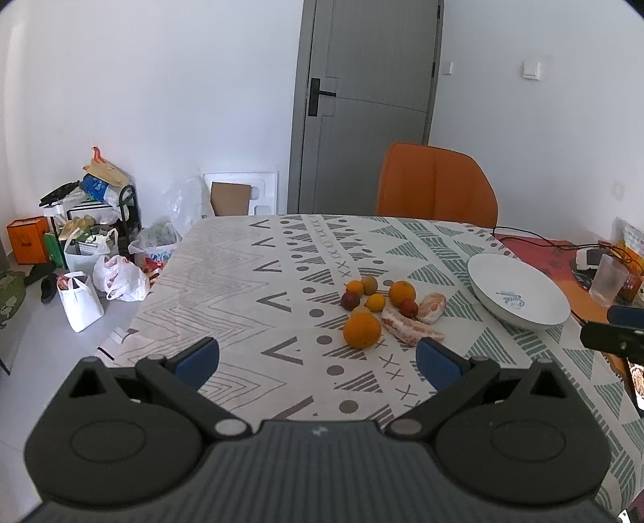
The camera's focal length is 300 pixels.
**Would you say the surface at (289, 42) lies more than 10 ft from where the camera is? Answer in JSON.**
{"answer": false}

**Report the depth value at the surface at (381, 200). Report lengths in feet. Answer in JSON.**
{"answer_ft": 2.8}

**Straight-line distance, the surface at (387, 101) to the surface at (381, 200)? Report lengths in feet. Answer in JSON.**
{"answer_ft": 3.8}

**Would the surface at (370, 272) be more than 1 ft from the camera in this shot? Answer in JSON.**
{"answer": true}

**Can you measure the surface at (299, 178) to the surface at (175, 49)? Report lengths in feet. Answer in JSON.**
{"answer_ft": 3.8}

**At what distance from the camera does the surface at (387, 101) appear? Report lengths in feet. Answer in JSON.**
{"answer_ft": 5.3}

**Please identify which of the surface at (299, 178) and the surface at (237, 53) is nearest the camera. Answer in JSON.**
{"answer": "surface at (237, 53)"}

